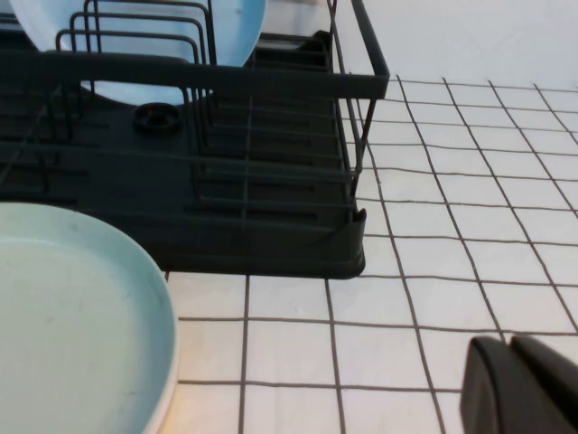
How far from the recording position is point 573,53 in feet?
1.90

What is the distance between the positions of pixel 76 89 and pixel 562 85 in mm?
501

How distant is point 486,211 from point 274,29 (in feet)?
0.92

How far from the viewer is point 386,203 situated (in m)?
0.42

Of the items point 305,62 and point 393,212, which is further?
point 305,62

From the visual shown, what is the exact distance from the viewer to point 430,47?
56.9 cm

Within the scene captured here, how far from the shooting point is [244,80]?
264mm

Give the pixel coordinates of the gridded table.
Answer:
(452, 226)

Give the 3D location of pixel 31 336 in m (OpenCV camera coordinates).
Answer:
(-0.125, 0.057, 0.274)

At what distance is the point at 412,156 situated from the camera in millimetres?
471

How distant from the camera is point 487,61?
0.58 metres

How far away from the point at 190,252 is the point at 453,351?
0.17 metres

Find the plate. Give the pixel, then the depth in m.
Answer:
[236, 27], 0.463 m

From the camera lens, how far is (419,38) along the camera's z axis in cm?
56.2

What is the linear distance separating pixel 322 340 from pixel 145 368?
101 millimetres

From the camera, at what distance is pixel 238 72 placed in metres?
0.26

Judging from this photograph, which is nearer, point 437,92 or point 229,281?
point 229,281

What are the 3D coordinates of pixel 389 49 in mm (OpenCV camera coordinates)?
(112, -180, 568)

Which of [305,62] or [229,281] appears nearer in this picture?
[229,281]
